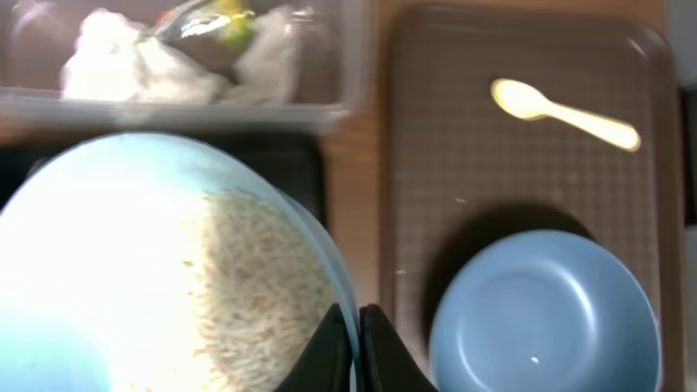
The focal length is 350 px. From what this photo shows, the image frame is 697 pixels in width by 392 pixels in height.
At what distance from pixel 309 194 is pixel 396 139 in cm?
9.8

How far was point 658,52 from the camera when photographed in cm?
37.2

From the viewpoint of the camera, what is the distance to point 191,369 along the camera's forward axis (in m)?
0.131

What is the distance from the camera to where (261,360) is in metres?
0.126

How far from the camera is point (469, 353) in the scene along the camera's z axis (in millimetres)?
329

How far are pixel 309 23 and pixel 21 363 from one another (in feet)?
1.049

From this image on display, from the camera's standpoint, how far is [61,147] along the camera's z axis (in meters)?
0.297

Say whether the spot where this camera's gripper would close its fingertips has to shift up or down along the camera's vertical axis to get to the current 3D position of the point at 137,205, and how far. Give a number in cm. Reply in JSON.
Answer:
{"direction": "up", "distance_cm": 3.1}

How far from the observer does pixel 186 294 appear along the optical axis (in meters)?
0.133

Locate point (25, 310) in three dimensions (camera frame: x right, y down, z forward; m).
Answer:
(-0.110, 0.039, 0.119)

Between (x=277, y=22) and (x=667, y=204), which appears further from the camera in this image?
(x=667, y=204)

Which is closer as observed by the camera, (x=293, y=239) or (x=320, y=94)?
(x=293, y=239)

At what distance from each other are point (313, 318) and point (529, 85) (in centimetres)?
33.1

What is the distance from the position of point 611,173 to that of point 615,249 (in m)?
0.078

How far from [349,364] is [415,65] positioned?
1.077 feet

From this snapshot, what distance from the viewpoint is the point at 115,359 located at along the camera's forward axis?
0.133m

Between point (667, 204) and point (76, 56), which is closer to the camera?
point (76, 56)

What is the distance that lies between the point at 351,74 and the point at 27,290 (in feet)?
0.948

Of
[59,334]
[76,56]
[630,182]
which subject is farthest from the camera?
[630,182]

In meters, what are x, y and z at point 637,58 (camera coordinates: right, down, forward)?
(0.303, -0.147, 0.370)

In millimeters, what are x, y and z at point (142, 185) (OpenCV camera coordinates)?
(-74, -4, 124)

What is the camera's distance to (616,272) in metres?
0.312

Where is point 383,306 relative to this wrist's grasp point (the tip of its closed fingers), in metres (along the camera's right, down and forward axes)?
(0.031, 0.068, 0.234)

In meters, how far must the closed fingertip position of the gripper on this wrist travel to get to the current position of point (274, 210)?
0.052

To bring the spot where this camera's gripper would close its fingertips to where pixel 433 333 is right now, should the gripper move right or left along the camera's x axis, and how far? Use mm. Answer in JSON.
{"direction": "right", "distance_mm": 68}

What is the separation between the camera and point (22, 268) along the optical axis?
0.385 ft

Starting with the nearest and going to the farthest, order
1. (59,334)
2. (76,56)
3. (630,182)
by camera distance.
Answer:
1. (59,334)
2. (76,56)
3. (630,182)
